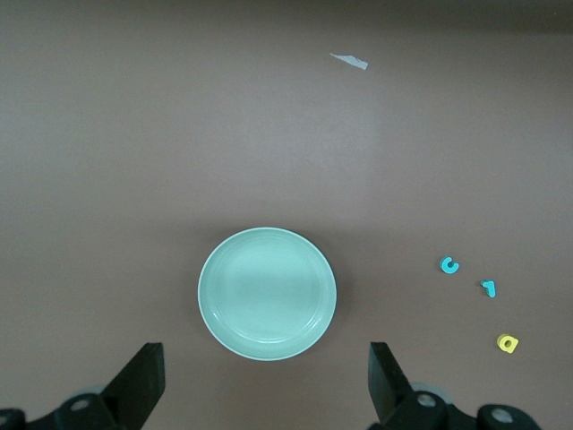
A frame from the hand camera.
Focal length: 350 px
The z-distance from the camera to the green plate at pixel x=267, y=292 is 51.7 cm.
Measured from the camera, the surface at x=164, y=271 is 52.0 cm away.
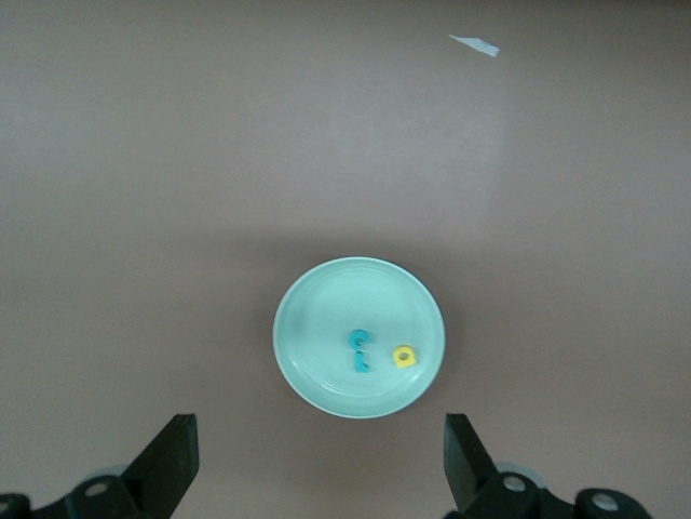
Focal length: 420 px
The z-distance from the camera to the green plate at pixel x=325, y=308 is 50.5 cm.
Measured from the camera, the surface at x=556, y=44 is 43.9 cm away.
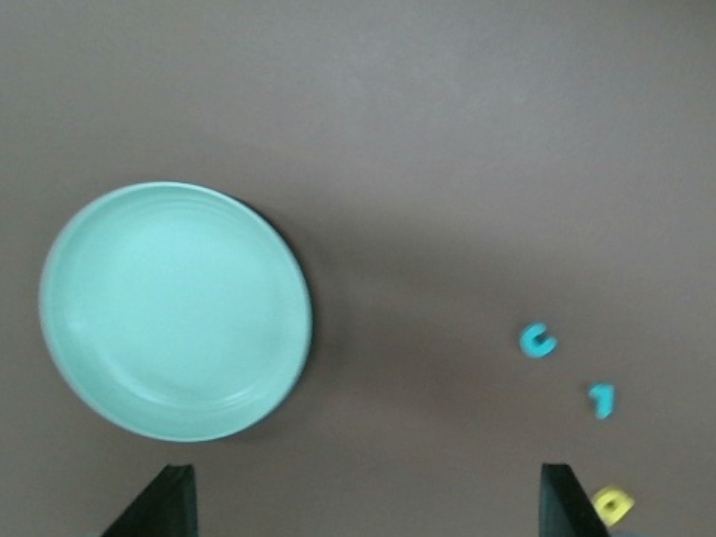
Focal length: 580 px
The z-distance from the camera to the green plate at pixel x=178, y=312 is 46.4 cm.
Measured from the camera, the surface at x=289, y=313 is 44.5 cm away.
